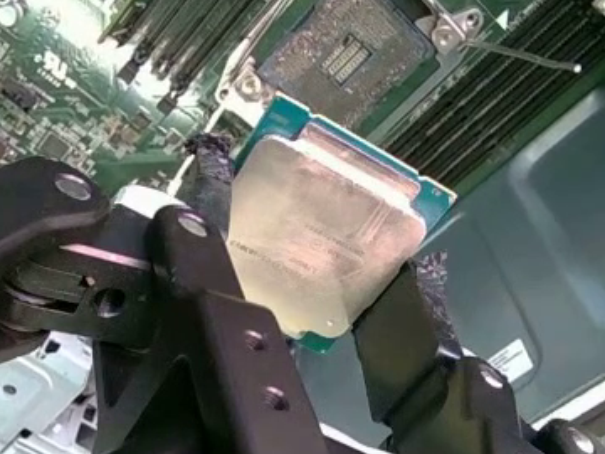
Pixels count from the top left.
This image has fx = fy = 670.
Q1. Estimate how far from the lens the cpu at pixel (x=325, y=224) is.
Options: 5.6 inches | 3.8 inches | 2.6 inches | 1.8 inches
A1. 5.6 inches

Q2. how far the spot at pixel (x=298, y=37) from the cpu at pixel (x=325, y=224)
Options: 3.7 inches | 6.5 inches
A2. 6.5 inches

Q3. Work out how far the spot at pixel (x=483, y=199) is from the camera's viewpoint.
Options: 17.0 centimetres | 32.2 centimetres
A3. 32.2 centimetres

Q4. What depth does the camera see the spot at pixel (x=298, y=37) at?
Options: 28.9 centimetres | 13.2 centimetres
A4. 28.9 centimetres

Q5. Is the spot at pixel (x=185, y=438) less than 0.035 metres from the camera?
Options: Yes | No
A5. No

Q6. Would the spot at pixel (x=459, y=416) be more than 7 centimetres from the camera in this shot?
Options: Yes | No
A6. Yes

